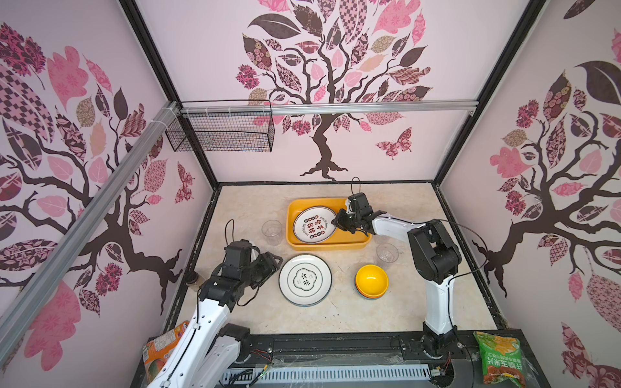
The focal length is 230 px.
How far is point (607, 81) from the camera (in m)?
0.540
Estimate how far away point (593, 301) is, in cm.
58.1
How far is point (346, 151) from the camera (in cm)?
115.5
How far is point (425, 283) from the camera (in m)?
0.609
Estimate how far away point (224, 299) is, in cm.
52.0
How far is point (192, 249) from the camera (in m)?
1.056
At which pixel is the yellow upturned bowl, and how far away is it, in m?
(371, 282), 0.873 m
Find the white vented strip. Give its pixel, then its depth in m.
(223, 375), 0.721 m
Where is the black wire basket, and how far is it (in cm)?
(188, 132), 98.8 cm
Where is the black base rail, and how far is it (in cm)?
(404, 348), 75.5 cm
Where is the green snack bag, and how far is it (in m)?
(502, 361), 0.702 m
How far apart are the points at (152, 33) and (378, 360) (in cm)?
126.9
